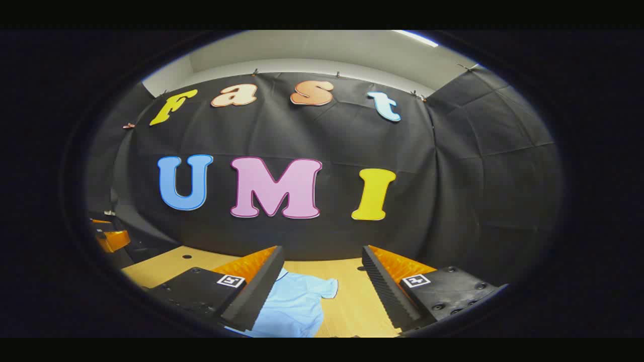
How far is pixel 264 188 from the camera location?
1.845ft

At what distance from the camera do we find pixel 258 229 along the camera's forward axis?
0.602 metres

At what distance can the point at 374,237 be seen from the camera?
0.724 metres

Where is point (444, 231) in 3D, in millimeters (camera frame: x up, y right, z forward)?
(-234, 663, 586)

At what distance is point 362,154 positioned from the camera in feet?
1.975

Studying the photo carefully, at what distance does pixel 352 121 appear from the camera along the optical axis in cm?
56.1

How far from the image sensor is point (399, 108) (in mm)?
577

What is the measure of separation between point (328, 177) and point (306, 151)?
0.147 metres

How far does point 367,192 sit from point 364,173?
0.318 feet

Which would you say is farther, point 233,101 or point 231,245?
point 231,245

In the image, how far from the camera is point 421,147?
633 mm

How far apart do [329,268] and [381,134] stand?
74.4cm

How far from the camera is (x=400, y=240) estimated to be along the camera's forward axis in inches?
29.07

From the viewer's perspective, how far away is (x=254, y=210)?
0.576m

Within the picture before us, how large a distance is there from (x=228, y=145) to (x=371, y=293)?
0.841m

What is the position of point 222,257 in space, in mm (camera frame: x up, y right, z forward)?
(-389, -534, 598)

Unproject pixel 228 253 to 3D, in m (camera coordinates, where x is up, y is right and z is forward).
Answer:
(-0.353, -0.486, 0.608)

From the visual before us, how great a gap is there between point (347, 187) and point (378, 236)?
351mm

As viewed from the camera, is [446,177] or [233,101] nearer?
[233,101]

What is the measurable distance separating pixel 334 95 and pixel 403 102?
1.311ft
